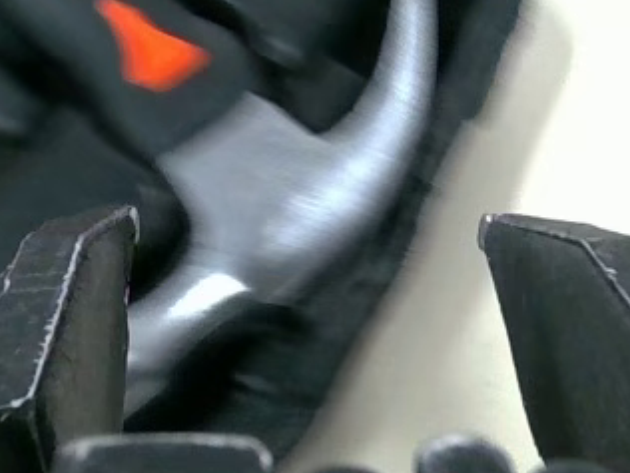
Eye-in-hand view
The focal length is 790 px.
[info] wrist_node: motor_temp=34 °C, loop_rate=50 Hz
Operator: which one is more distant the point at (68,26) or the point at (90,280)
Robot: the point at (68,26)
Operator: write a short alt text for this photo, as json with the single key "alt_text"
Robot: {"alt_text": "blurry close-up of a silver metal tool head with black and orange parts, seen between two dark gripper fingers over a pale surface"}
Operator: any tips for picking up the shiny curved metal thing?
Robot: grip it firmly, smooth metal may slip
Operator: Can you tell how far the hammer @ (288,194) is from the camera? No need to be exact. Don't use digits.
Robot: one hundred forty-four millimetres
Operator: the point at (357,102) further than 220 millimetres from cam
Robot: no
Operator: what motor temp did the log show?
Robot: the log shows a motor temp of 34 °c.
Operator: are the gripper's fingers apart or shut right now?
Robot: open, fingers apart
